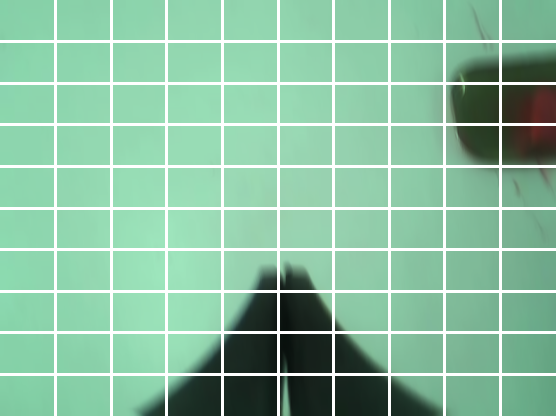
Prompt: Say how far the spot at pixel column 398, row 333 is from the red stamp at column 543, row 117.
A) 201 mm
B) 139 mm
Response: A) 201 mm

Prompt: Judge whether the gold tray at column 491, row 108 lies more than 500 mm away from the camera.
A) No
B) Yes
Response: A) No

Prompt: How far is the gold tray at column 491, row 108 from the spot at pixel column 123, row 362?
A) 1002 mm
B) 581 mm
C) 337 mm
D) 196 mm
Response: C) 337 mm

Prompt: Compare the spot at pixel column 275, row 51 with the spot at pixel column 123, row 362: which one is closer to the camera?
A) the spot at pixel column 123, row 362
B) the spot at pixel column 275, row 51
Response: A) the spot at pixel column 123, row 362

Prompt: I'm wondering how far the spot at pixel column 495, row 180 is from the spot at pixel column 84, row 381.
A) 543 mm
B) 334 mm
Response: B) 334 mm

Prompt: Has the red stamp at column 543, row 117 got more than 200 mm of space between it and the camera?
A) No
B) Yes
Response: B) Yes

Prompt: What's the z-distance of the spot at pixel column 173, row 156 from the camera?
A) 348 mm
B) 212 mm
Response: A) 348 mm

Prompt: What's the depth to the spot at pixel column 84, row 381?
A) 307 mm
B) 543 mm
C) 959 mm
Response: A) 307 mm

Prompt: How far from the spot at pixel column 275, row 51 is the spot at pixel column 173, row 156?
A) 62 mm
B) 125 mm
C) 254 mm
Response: B) 125 mm

